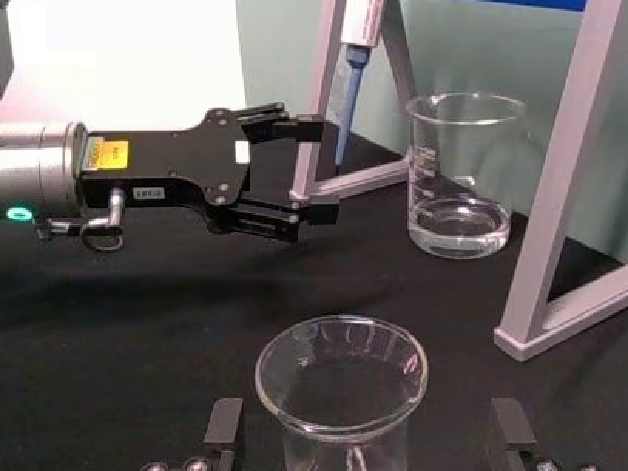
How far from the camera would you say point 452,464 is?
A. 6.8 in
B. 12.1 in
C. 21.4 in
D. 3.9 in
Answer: B. 12.1 in
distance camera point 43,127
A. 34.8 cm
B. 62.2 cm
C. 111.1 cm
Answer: A. 34.8 cm
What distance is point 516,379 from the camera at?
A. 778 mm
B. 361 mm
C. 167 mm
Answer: B. 361 mm
